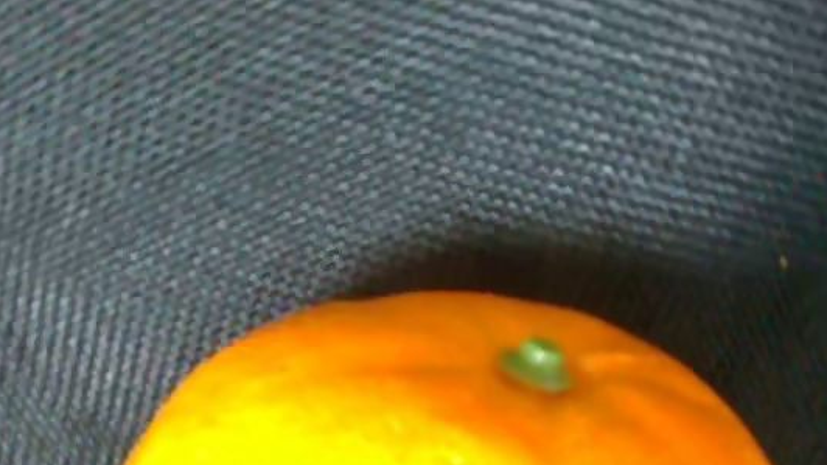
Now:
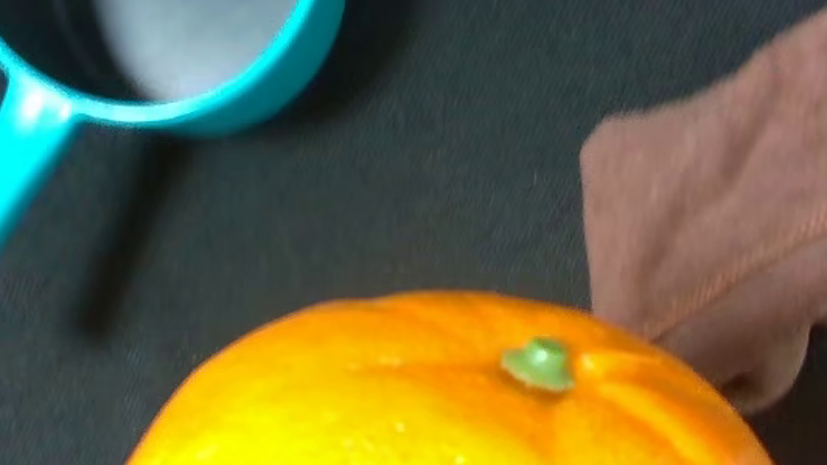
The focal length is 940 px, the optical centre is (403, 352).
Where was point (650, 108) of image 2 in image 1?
out of view
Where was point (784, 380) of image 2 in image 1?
out of view
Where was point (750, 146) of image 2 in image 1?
out of view
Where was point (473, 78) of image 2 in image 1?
out of view
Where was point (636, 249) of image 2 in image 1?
out of view
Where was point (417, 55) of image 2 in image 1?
out of view
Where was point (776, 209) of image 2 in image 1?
out of view
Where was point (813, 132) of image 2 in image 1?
out of view
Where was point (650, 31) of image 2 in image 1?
out of view
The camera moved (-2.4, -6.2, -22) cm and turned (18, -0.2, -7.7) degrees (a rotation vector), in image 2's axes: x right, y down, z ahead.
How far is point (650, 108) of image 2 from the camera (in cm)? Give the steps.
Match in image 1: out of view, so can't triangulate
Depth by eye ≈ 31.1 cm
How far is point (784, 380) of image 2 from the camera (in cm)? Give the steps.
Match in image 1: out of view, so can't triangulate
Depth by eye ≈ 28.8 cm
